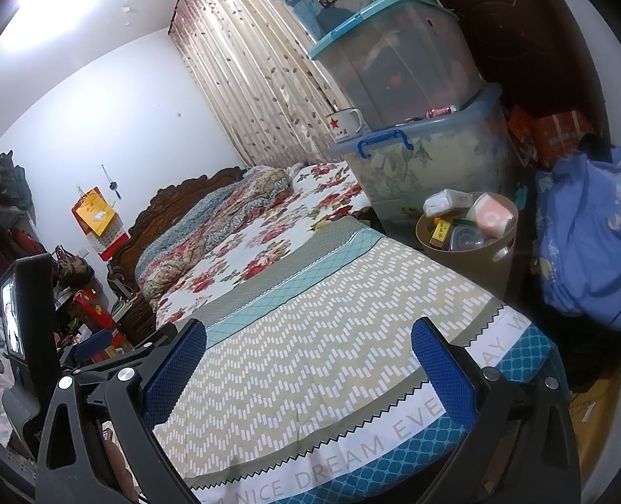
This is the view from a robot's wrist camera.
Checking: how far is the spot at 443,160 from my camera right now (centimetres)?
Roughly 48.1 centimetres.
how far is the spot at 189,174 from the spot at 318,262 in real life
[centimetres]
Roughly 230.7 centimetres.
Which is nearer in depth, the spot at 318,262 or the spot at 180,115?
The spot at 318,262.
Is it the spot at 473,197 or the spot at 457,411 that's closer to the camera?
The spot at 457,411.
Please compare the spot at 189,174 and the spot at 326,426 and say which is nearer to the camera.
The spot at 326,426.
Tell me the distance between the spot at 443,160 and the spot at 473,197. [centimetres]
Roughly 10.7 centimetres.
